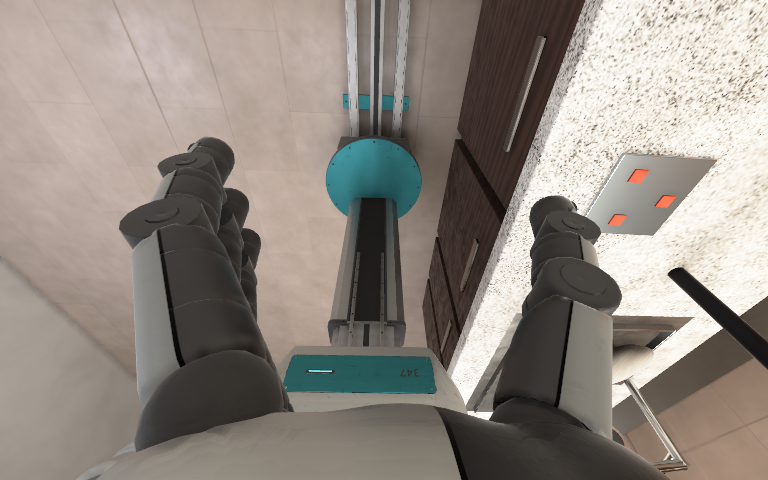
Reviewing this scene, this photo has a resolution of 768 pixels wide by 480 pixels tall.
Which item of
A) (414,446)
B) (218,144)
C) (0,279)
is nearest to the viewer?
(414,446)

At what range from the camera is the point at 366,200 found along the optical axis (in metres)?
1.307

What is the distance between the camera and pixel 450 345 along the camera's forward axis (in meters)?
1.328

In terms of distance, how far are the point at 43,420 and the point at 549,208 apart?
3661 mm

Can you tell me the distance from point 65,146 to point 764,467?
10.582 ft

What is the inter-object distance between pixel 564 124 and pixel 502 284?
16.08 inches

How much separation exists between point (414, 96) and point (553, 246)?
1349 mm

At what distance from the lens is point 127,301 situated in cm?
220.4

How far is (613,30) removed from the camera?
40.4cm

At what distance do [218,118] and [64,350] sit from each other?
2.538 m

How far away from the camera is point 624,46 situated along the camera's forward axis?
416 millimetres

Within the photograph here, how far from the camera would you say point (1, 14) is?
1.096m

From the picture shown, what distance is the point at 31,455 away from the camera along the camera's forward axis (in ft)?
6.911

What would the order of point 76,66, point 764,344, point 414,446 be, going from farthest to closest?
1. point 76,66
2. point 764,344
3. point 414,446

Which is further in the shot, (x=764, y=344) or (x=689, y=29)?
(x=764, y=344)

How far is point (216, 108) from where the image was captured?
1.313 metres

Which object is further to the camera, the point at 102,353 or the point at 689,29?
the point at 102,353

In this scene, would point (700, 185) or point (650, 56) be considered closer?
point (650, 56)

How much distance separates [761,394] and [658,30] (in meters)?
1.405

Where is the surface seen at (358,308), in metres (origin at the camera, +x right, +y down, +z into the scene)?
(-0.075, 0.203, 0.839)

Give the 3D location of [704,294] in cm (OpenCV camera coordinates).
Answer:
(72.8, 12.4, 64.3)

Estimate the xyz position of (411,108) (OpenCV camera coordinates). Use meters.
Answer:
(0.127, -0.610, 1.314)

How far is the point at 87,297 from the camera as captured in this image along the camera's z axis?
7.130ft
